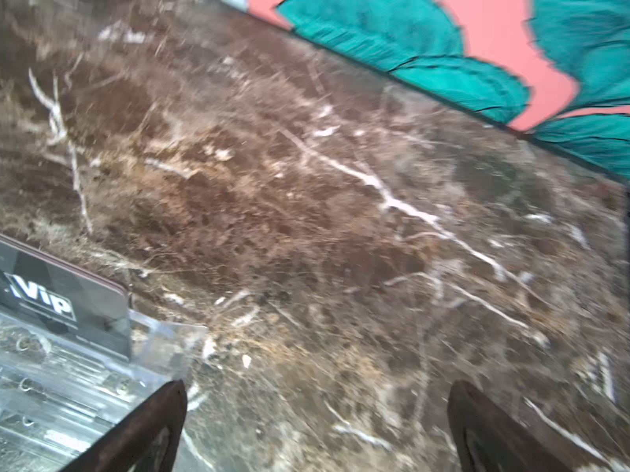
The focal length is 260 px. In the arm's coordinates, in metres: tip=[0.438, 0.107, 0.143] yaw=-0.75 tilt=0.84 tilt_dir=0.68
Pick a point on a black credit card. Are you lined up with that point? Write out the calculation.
Black credit card: pixel (17, 279)
Spot straight below the gripper: (291, 369)
Gap right in the image ≈ -0.141 m
Gap up in the image ≈ 0.041 m
Image right, in the arm's axes = (cos(yaw), sin(yaw)) = (cos(-0.75), sin(-0.75)) = (0.732, -0.682)
Image up, in the arm's axes = (-sin(yaw), cos(yaw)) = (0.682, 0.732)
Move = gap right * image right + gap up * image up = -0.141 * (0.732, -0.682) + 0.041 * (0.682, 0.732) = (-0.075, 0.126) m
Target = tip + move = (0.438, 0.107) + (-0.075, 0.126) = (0.363, 0.233) m
Length of the move = sqrt((-0.075)^2 + 0.126^2) = 0.147 m
Lined up (within 0.02 m)? 0.147 >= 0.02, so no
